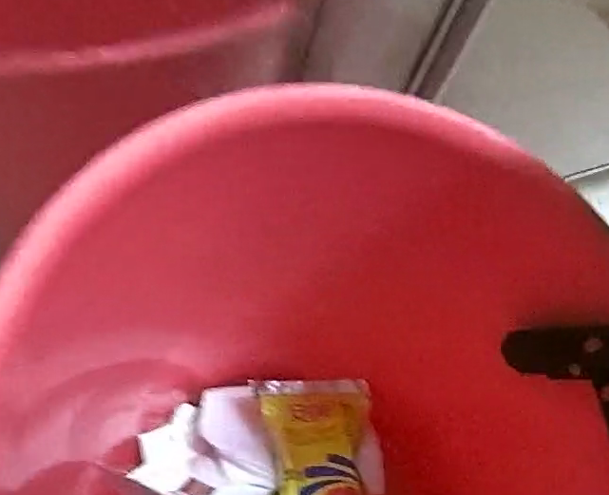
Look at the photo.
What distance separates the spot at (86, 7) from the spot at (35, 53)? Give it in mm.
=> Roughly 13 millimeters.
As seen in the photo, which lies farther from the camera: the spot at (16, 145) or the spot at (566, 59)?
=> The spot at (566, 59).
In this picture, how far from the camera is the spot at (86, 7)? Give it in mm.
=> Roughly 94 millimeters.
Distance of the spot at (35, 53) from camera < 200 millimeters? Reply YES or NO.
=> YES.
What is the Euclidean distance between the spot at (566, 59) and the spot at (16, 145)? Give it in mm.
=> Roughly 206 millimeters.
